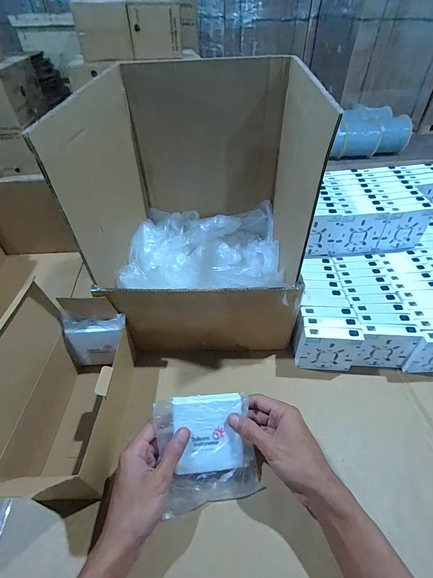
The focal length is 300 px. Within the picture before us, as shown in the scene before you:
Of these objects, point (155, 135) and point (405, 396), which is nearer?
point (405, 396)

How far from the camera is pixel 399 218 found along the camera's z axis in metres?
0.533

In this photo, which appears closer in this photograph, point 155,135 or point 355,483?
point 355,483

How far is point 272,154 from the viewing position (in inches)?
22.72

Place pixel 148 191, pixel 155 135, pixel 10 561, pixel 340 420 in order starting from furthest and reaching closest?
pixel 148 191 > pixel 155 135 > pixel 340 420 > pixel 10 561

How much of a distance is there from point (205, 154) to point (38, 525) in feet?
2.039

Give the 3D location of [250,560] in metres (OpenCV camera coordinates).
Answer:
(0.038, 0.303, 0.330)

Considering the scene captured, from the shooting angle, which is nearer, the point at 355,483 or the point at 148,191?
the point at 355,483

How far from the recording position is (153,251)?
59.8 centimetres

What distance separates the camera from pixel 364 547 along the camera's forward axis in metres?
0.279

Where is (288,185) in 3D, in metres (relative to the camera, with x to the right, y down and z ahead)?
(0.143, -0.206, 0.590)

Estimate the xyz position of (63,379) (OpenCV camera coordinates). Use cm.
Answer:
(-23.0, 13.6, 44.5)

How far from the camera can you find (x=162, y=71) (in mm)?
486

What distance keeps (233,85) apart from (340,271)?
374 millimetres

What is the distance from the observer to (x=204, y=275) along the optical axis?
56.6cm

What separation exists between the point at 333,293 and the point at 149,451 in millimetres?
369

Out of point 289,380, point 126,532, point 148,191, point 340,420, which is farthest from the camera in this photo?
point 148,191

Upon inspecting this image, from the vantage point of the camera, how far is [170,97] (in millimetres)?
515

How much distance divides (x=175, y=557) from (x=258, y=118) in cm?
65.1

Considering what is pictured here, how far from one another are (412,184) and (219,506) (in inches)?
25.50

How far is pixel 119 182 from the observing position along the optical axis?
47.7 cm

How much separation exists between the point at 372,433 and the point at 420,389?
11.5 cm

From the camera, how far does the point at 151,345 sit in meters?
0.496
